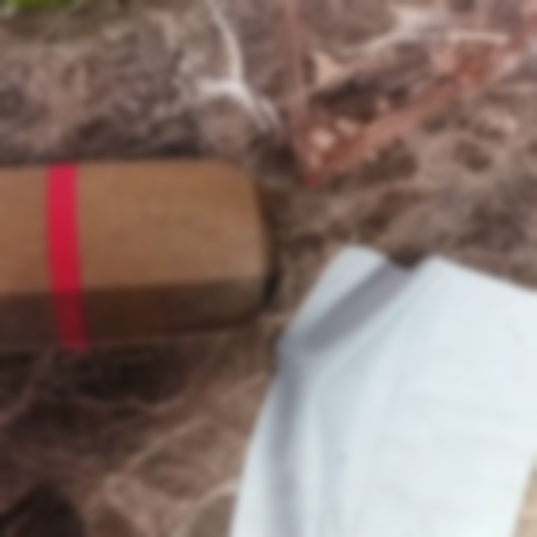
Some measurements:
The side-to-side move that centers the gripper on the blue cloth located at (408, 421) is 3.8cm to the right.
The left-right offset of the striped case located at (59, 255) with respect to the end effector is 7.8cm to the left.
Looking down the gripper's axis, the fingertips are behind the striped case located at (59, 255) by 8.3cm.
